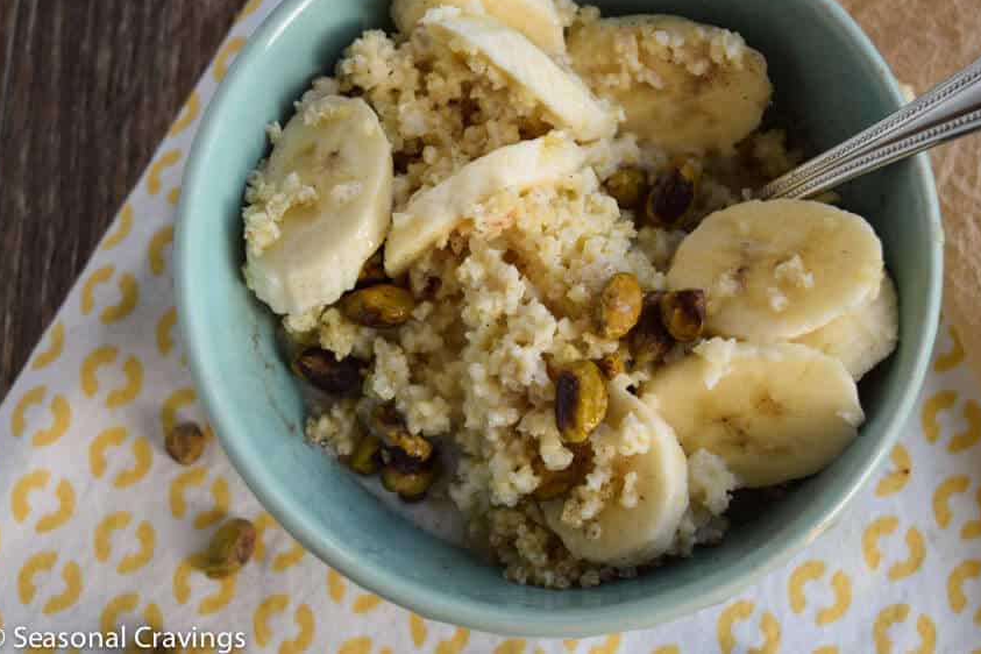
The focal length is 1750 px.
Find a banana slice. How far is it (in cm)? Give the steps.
Position in the image: (324, 210)
Edges: (291, 312), (354, 100)
Apparent size = sqrt((354 - 291)**2 + (312 - 100)**2) = 221 px
Real size ~ 3.9 cm
Depth = focal length * real size / apparent size = 1750 * 3.9 / 221 = 30.9 cm
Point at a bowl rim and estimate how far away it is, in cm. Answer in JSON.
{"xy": [412, 587], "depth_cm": 29.8}
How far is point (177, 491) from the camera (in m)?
0.36
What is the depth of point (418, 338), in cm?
31.0
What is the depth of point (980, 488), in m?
0.36
